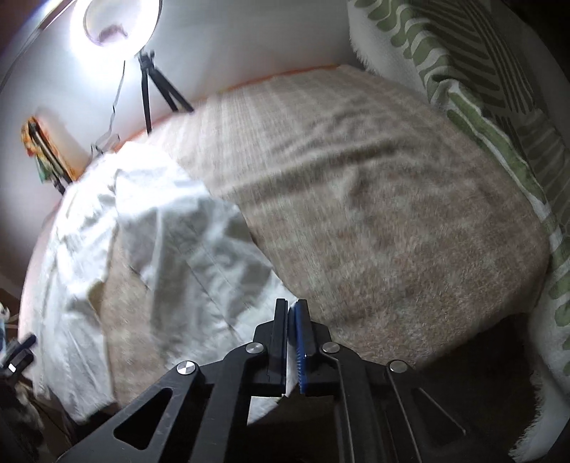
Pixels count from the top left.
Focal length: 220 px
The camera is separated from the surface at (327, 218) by 18.4cm.
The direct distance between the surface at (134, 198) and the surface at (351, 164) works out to 24.7cm.
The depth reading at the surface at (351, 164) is 21.1cm.
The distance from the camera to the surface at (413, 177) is 18.9cm.
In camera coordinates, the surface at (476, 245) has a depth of 14.4cm.
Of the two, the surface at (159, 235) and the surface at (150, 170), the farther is the surface at (150, 170).
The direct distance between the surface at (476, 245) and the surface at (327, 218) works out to 14.5cm.
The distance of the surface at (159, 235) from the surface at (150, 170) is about 13.5cm.
